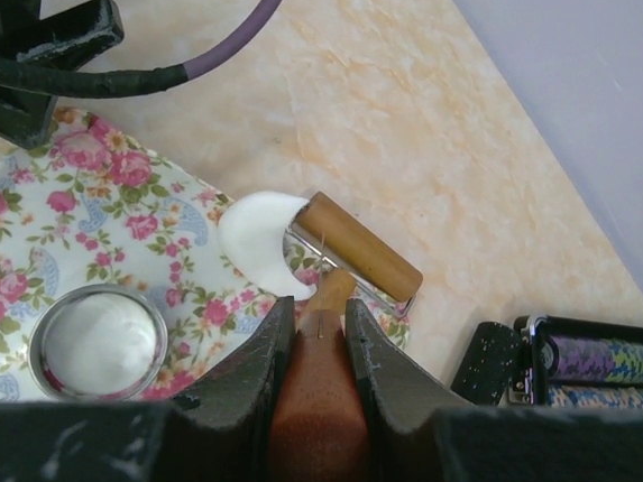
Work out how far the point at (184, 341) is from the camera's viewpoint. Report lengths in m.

0.323 meters

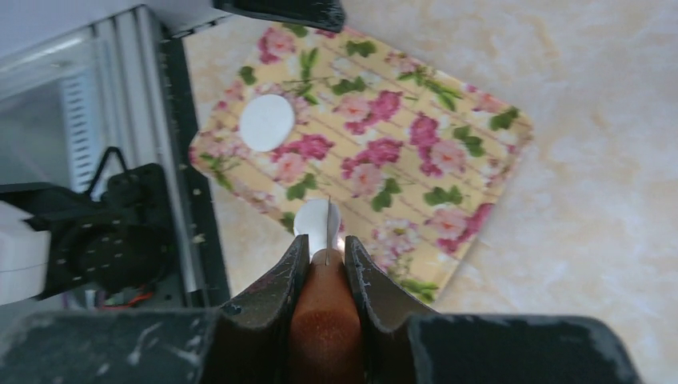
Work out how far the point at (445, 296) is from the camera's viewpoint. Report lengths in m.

0.320 meters

